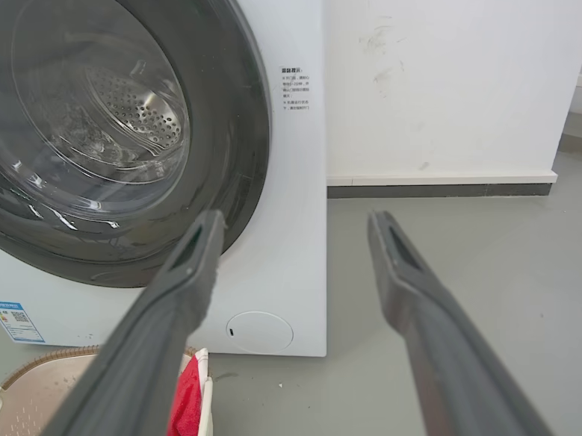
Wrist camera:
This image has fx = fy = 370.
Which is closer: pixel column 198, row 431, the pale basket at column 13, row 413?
Pixel column 198, row 431
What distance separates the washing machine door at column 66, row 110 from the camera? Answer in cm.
50.4 centimeters
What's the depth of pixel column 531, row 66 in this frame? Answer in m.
0.916 meters
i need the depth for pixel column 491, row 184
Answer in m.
1.094 meters
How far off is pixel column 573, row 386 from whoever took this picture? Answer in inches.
24.6 inches
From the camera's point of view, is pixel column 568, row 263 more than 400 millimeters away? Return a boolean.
True
